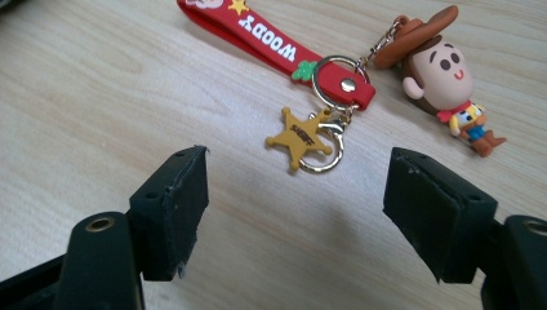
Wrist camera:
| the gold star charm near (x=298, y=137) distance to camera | 126 mm |
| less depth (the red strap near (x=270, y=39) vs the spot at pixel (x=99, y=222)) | the spot at pixel (x=99, y=222) |
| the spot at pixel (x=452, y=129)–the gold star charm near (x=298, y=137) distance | 74 mm |
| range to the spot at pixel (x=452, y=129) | 132 mm |
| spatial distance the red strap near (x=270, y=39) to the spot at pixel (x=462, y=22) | 118 mm |
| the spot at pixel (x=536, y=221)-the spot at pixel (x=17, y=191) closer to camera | the spot at pixel (x=536, y=221) |
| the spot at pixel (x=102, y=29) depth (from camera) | 146 mm |
